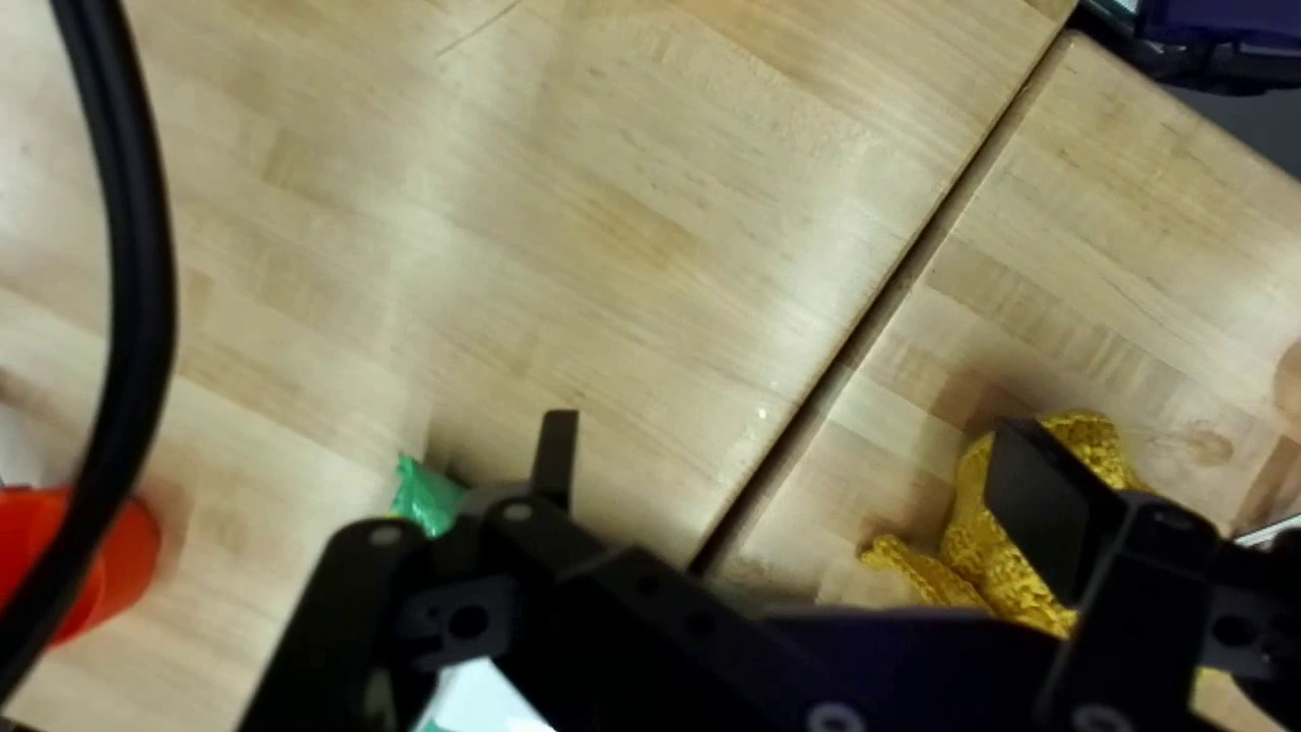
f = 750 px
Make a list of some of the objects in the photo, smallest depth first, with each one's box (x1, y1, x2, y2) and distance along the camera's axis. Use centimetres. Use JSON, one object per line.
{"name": "green plastic bag", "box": [390, 455, 466, 538], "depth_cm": 33.3}
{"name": "red plastic cup", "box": [0, 488, 161, 645], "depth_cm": 35.1}

